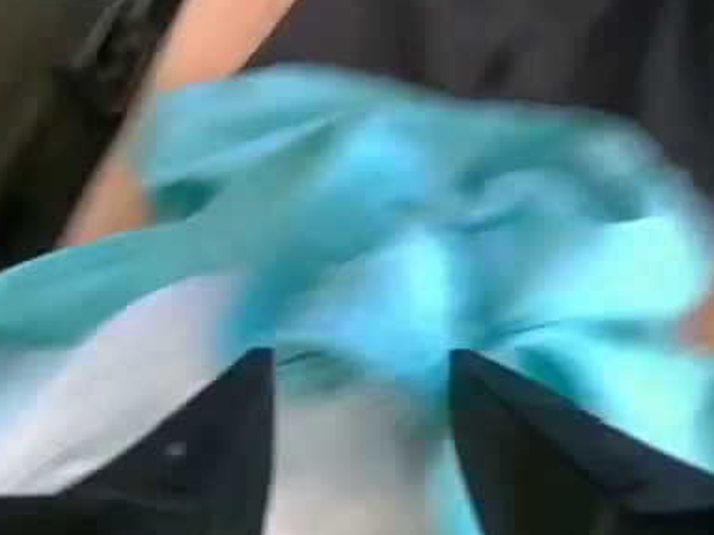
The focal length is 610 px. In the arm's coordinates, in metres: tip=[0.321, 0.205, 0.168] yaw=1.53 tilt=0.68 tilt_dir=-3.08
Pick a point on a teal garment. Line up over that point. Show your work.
Teal garment: pixel (440, 202)
Where the gripper would land: (366, 427)
Error right in the image ≈ 0.034 m
Error up in the image ≈ 0.094 m
Image right, in the arm's axes = (cos(yaw), sin(yaw)) = (cos(1.53), sin(1.53)) = (0.041, 0.999)
Image up, in the arm's axes = (-sin(yaw), cos(yaw)) = (-0.999, 0.041)
Move = error right × image right + error up × image up = 0.034 × (0.041, 0.999) + 0.094 × (-0.999, 0.041) = (-0.093, 0.038) m
New position = tip + move = (0.321, 0.205) + (-0.093, 0.038) = (0.228, 0.243) m
Length of the move = √((-0.093)² + 0.038²) = 0.100 m
Lined up already (within 0.02 m)? 0.100 ≥ 0.02, so no
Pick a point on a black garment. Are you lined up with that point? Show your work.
Black garment: pixel (713, 34)
Where the gripper would land: (366, 427)
Error right in the image ≈ 0.171 m
Error up in the image ≈ 0.184 m
Image right, in the arm's axes = (cos(yaw), sin(yaw)) = (cos(1.53), sin(1.53)) = (0.041, 0.999)
Image up, in the arm's axes = (-sin(yaw), cos(yaw)) = (-0.999, 0.041)
Move = error right × image right + error up × image up = 0.171 × (0.041, 0.999) + 0.184 × (-0.999, 0.041) = (-0.177, 0.178) m
New position = tip + move = (0.321, 0.205) + (-0.177, 0.178) = (0.144, 0.383) m
Length of the move = √((-0.177)² + 0.178²) = 0.251 m
Lined up (within 0.02 m)? 0.251 ≥ 0.02, so no
